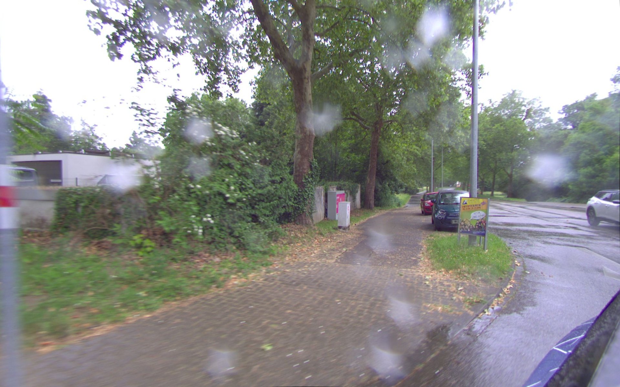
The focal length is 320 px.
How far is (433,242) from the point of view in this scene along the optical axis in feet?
28.6

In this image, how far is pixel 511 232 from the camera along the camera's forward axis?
11.9 metres

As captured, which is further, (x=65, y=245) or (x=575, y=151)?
(x=575, y=151)

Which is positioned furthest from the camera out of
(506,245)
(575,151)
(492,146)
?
(492,146)

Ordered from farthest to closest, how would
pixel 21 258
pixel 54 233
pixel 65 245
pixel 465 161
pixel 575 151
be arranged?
1. pixel 465 161
2. pixel 575 151
3. pixel 54 233
4. pixel 65 245
5. pixel 21 258

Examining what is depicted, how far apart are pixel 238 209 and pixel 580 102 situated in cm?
7997

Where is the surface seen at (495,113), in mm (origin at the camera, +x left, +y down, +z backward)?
(-34518, -13507, -58445)

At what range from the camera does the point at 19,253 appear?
16.3ft

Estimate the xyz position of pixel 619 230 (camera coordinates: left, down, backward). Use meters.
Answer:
(-11.70, 1.47, -11.97)

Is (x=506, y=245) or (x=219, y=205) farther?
(x=506, y=245)

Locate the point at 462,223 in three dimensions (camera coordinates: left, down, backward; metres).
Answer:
(-3.91, 0.82, -7.99)

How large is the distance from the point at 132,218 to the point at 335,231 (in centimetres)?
646

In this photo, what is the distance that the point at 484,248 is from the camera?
7409 mm

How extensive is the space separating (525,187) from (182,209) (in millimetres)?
76708

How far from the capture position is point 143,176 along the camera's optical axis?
546cm

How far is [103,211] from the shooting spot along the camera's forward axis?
5873 millimetres

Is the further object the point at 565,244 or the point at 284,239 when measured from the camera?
the point at 565,244

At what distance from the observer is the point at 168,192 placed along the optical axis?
21.3 feet

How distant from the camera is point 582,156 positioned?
125 ft

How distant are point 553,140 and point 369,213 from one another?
145 ft

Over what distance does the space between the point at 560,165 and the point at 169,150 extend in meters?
55.8

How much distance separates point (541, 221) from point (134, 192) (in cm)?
1743

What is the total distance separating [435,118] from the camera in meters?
19.6
